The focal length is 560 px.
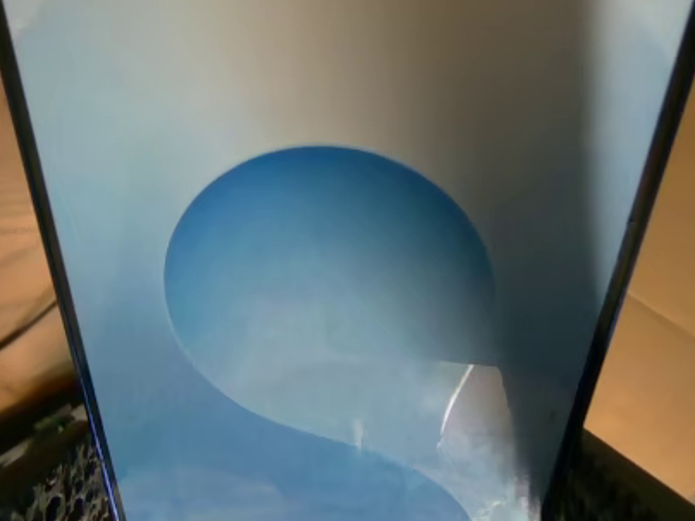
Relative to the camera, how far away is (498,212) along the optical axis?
0.069m

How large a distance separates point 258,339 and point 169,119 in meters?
0.032

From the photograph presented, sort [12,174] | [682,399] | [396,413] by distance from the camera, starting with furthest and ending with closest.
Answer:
[682,399], [12,174], [396,413]

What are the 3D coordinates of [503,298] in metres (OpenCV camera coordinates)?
(0.020, 0.005, 0.074)

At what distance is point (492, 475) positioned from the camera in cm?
8.7

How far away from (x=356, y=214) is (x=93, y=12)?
38mm

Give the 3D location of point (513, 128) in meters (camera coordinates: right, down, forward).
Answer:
(0.019, -0.015, 0.065)

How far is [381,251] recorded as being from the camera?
0.072 m

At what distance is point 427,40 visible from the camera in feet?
0.200

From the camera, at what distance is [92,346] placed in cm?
8.0

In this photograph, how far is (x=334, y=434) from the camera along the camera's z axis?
84mm

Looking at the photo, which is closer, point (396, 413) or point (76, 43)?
point (76, 43)

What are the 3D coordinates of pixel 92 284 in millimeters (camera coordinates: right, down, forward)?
(-35, 3, 75)

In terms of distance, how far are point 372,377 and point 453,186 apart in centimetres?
3.0

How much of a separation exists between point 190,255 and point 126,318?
0.014m

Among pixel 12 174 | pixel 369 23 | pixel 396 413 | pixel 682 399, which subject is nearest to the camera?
pixel 369 23

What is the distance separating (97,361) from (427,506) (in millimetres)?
56

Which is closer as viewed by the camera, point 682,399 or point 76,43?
point 76,43

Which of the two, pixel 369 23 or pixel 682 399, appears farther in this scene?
pixel 682 399

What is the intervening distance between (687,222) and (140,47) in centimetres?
90.5

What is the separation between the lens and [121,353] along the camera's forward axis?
8.0cm

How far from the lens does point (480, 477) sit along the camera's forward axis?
87mm

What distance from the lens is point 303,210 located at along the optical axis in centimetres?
7.0
